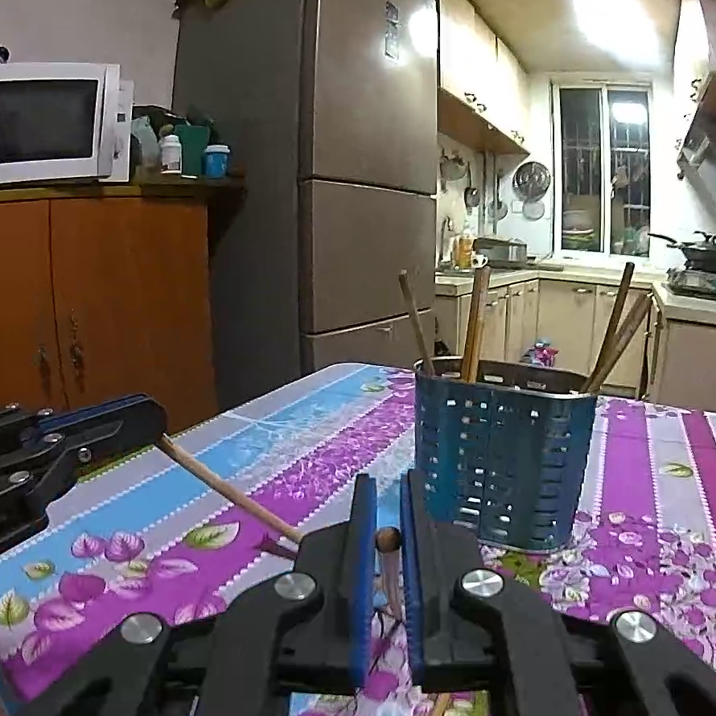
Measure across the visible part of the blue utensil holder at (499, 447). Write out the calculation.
Actual size ≈ 14.0 cm
Edge pixels: (415, 441), (585, 468)
Apparent size = √((585 − 415)² + (468 − 441)²) = 172 px
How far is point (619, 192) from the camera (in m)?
3.24
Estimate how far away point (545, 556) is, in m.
0.37
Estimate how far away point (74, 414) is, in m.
0.16
